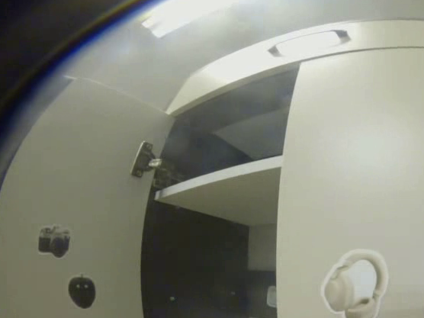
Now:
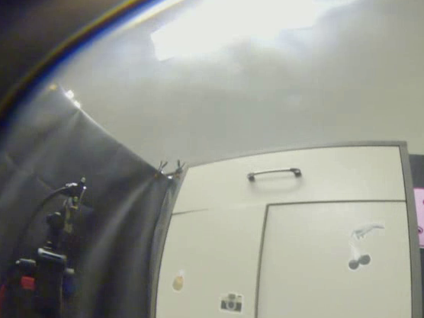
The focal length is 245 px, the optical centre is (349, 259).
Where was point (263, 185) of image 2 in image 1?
[292, 50]
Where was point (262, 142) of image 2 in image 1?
hidden
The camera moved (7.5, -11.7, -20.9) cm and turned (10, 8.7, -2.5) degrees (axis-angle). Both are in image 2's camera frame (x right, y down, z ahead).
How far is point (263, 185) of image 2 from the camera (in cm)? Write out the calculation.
Match in image 1: (292, 50)
Lens distortion: too large to triangulate
Estimated depth ≈ 45.9 cm
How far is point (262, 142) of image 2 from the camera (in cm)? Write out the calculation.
Match in image 1: hidden, so can't triangulate
Estimated depth ≈ 198.7 cm
